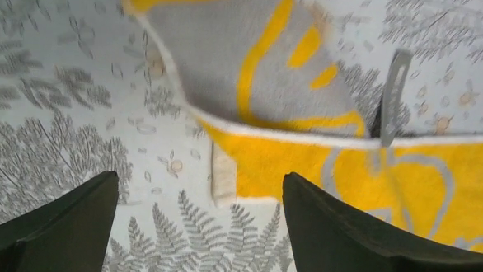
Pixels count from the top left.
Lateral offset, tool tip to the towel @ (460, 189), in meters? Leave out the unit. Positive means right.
+0.215
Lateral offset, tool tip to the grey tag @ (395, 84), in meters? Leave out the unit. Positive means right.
+0.133
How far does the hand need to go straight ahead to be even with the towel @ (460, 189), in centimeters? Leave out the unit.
7.3
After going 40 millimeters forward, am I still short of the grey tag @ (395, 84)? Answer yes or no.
yes
